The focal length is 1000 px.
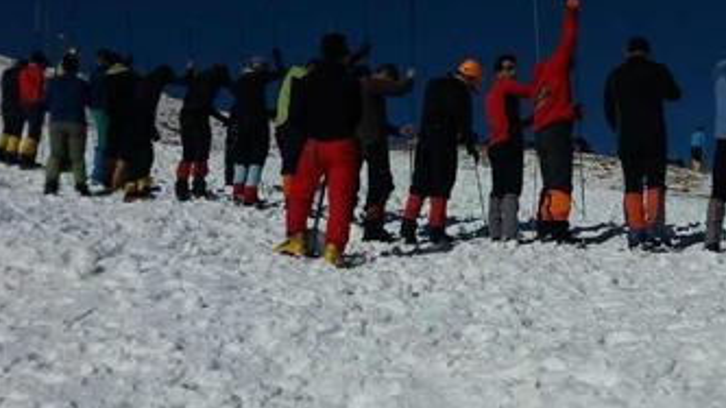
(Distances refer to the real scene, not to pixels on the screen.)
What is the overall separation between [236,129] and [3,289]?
22.1 ft

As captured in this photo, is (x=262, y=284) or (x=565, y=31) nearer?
(x=262, y=284)

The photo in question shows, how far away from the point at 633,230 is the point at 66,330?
6.68 metres

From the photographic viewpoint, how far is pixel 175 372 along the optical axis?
7002 mm

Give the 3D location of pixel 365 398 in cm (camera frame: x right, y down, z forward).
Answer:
(2, 122, 630)

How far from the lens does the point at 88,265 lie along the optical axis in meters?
10.3

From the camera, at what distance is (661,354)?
22.0 ft

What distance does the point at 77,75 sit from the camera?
16.6 metres

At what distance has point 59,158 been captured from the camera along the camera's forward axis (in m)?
16.2

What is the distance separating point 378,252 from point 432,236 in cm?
107

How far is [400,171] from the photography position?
3036cm

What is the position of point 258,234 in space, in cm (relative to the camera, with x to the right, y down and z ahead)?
(-135, 41, 1332)

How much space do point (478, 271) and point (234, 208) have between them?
6383mm

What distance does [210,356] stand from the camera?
24.1ft

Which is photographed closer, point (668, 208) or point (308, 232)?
point (308, 232)

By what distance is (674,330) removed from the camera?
24.1 feet

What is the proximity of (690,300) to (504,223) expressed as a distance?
4432 mm

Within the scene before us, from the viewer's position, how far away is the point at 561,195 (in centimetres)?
1234

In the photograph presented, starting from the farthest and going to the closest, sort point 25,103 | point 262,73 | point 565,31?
1. point 25,103
2. point 262,73
3. point 565,31

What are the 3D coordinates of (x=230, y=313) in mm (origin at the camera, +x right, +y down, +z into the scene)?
(-1113, 928, 8643)

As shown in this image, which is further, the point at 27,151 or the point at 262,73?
the point at 27,151

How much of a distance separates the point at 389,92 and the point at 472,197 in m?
9.08

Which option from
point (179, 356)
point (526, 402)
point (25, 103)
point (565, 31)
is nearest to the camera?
point (526, 402)
